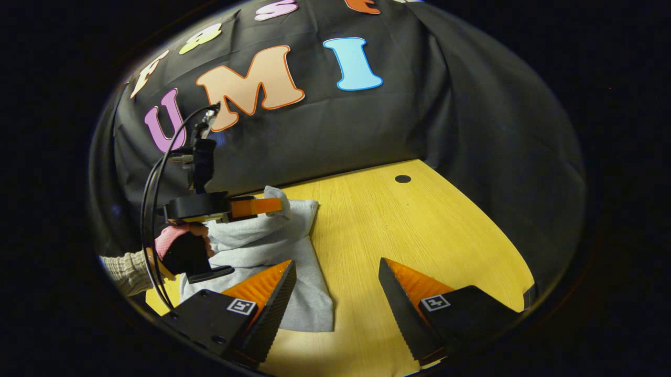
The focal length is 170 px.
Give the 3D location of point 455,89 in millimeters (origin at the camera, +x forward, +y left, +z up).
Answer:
(501, -580, 574)

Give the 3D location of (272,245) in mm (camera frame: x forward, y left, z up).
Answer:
(348, 145, -137)

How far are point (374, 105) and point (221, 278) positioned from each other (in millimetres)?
764

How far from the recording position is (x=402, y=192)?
46.4 centimetres

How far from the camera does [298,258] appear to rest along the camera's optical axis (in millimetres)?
308

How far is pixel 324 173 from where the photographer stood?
0.624m

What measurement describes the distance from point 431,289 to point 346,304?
0.203 m

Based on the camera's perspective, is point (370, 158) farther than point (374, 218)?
Yes

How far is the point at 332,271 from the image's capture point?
0.291 meters

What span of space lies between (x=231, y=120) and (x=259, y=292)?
2.050 feet

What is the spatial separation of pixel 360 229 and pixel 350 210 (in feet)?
0.255

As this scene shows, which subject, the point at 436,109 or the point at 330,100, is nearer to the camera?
the point at 330,100

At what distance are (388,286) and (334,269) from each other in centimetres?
20.3

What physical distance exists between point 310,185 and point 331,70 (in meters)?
0.495

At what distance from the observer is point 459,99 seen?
51.7cm

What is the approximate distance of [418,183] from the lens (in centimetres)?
48.6

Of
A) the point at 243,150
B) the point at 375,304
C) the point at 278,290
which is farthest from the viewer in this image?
the point at 243,150

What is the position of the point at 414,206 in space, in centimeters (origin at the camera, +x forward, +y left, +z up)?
(39.9, -20.1, -3.9)

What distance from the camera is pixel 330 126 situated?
54.7cm

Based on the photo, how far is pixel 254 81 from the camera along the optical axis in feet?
1.348

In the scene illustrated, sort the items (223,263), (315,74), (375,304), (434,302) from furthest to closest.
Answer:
(315,74)
(223,263)
(375,304)
(434,302)

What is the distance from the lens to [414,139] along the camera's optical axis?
1.986 ft

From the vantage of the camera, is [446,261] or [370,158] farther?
[370,158]
